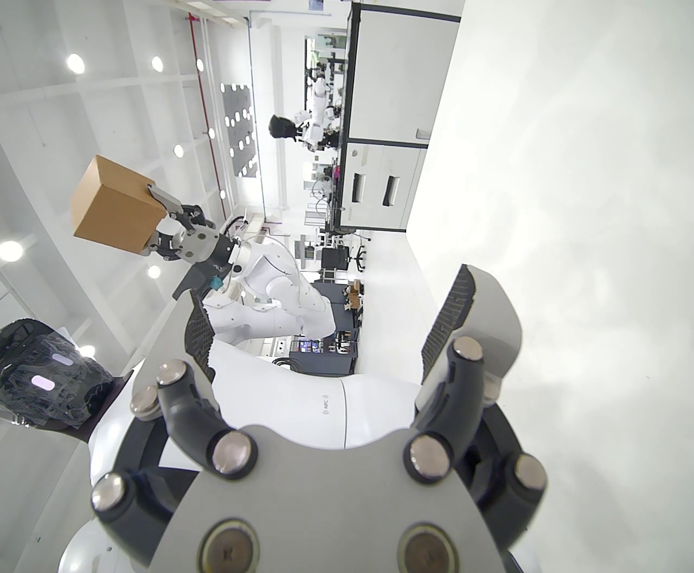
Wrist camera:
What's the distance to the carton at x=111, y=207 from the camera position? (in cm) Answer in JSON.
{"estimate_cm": 32.1}
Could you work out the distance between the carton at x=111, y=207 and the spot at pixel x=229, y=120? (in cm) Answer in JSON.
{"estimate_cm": 708.5}
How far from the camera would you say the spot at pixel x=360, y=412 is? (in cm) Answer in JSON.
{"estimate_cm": 48.6}
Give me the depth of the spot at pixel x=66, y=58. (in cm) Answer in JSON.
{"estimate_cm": 311.8}
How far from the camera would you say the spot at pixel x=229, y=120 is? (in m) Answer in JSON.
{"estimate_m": 6.039}
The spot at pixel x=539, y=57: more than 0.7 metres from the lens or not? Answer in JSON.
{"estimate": false}
